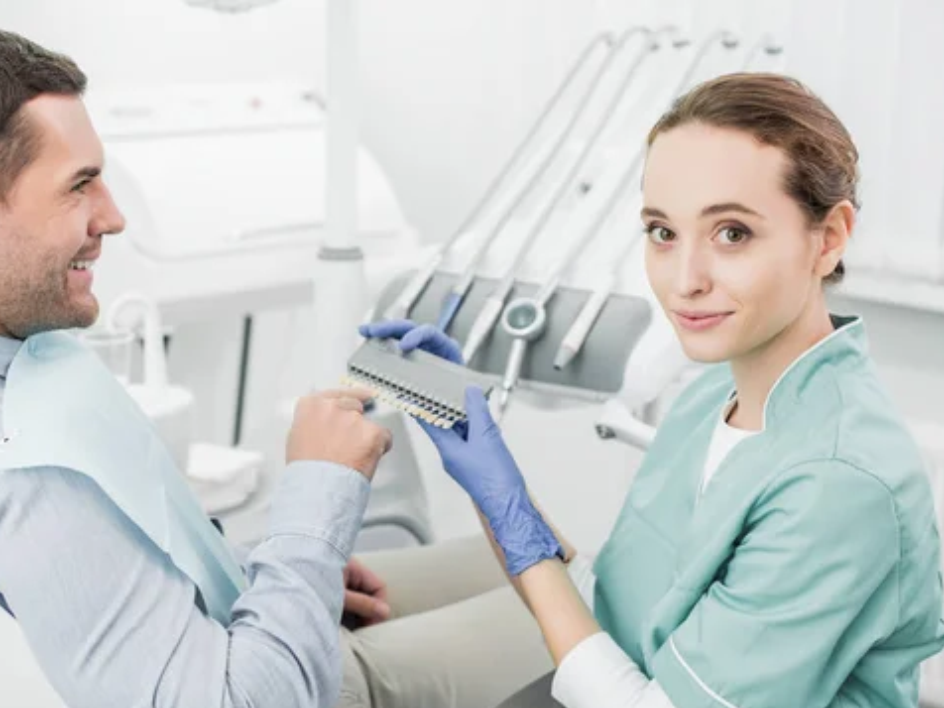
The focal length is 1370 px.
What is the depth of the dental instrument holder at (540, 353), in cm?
172.3
